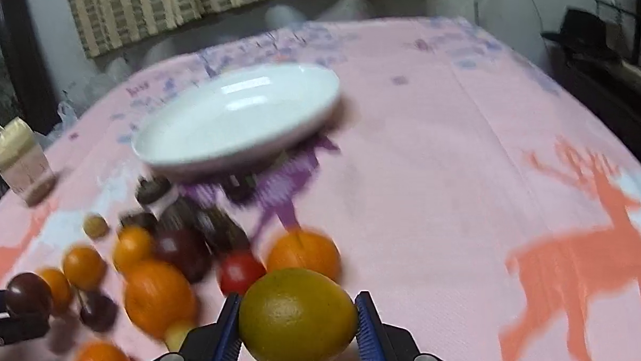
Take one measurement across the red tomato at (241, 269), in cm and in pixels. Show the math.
Real size ≈ 2.8 cm
Edge pixels: (220, 289), (254, 257)
Size in the image = √((254 − 220)² + (289 − 257)²) = 47 px
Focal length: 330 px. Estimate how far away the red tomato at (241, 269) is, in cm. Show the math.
Distance = focal length × real size ÷ size in the image = 330 × 2.8 ÷ 47 = 19.7 cm
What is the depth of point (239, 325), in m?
0.107
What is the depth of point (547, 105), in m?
0.280
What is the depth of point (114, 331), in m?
0.190
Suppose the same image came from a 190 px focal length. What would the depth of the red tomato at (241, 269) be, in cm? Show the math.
Distance = focal length × real size ÷ size in the image = 190 × 2.8 ÷ 47 = 11.3 cm
